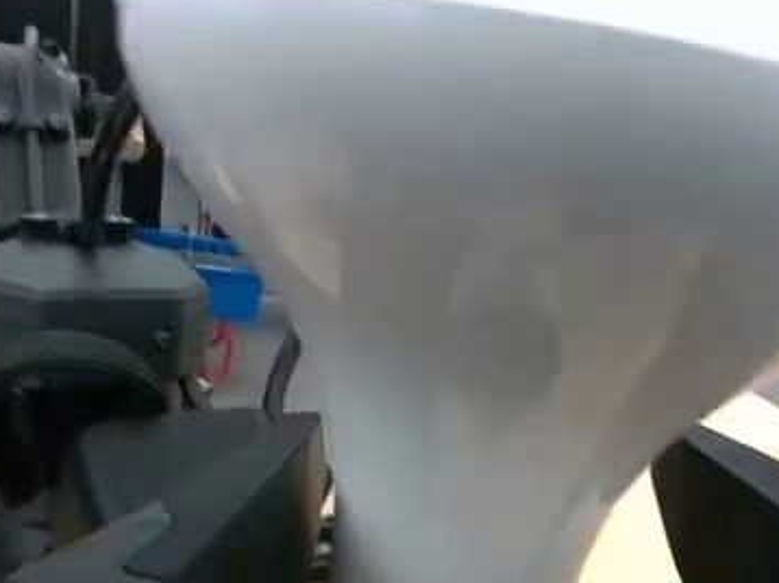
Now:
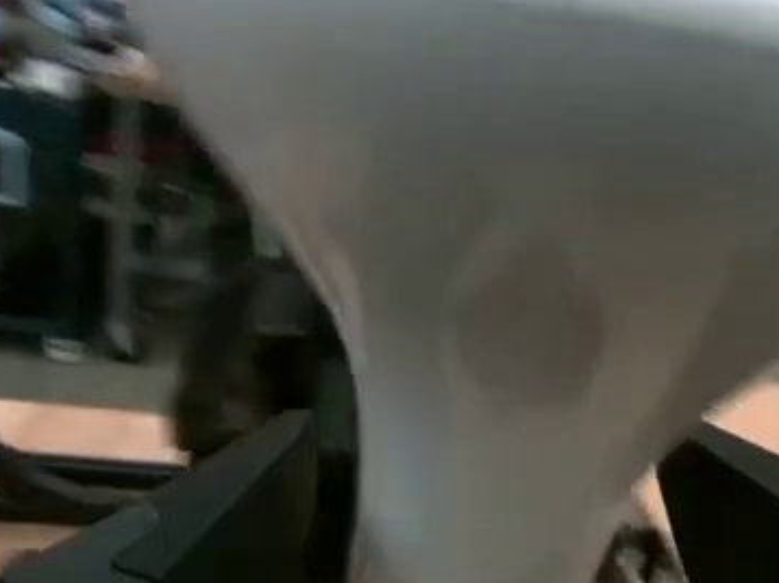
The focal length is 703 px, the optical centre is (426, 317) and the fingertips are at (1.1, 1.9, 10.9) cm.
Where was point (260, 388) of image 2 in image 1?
[36, 444]
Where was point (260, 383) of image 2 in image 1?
[35, 439]
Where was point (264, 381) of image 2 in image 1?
[31, 437]
